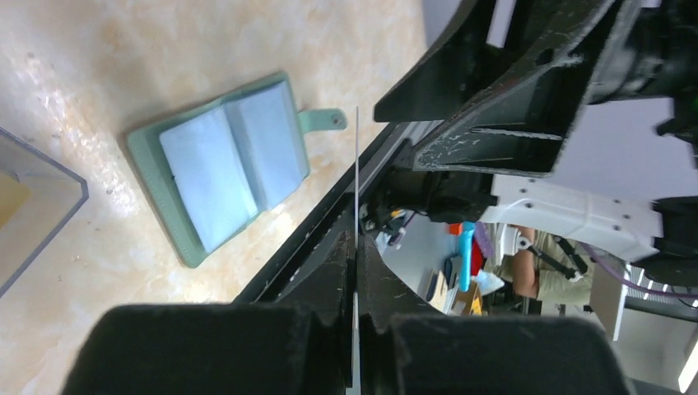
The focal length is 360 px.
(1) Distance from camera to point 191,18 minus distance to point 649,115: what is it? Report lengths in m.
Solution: -0.333 m
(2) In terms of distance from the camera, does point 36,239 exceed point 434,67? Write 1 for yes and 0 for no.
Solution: 0
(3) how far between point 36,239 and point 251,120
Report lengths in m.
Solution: 0.155 m
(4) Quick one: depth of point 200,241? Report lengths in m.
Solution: 0.259 m
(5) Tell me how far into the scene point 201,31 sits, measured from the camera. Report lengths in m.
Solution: 0.248 m
